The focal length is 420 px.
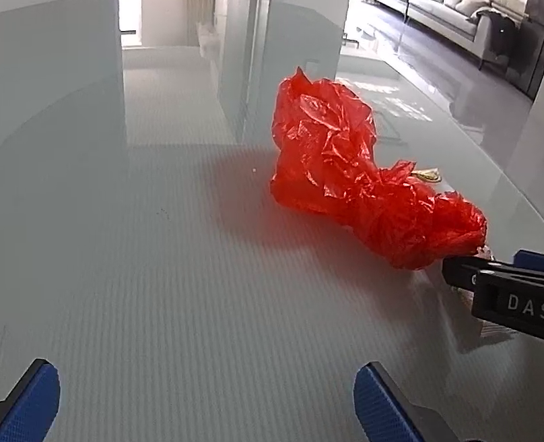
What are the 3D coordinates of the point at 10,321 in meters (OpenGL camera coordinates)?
(-0.126, -0.048, -0.167)

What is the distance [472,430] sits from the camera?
0.163 metres

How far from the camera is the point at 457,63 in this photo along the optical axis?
3798mm

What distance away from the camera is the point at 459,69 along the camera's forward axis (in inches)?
142.65

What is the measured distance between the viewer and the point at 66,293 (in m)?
0.187

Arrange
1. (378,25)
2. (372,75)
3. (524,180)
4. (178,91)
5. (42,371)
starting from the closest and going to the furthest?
(42,371) < (178,91) < (372,75) < (524,180) < (378,25)

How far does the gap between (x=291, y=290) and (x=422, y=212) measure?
3.18 inches

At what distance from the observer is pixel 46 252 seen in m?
0.205

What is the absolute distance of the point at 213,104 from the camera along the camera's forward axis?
0.370 metres

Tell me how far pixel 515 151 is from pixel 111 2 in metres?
2.562

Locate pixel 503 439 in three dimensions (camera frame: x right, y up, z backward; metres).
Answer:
(0.120, -0.103, -0.161)

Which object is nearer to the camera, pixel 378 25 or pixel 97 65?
pixel 97 65

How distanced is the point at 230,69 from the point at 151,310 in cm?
33.8

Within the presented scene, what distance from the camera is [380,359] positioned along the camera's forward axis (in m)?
0.189

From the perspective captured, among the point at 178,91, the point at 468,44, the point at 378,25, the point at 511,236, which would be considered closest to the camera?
the point at 511,236

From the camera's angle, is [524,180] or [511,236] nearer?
[511,236]

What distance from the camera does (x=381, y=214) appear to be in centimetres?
21.9

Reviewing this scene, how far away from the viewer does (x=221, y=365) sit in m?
0.173

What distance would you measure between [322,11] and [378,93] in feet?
6.110

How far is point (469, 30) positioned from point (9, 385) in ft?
16.166

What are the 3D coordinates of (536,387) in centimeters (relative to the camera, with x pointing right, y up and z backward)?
(15.4, -8.8, -18.5)

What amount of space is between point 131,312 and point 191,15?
2.048 feet

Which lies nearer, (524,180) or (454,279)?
(454,279)
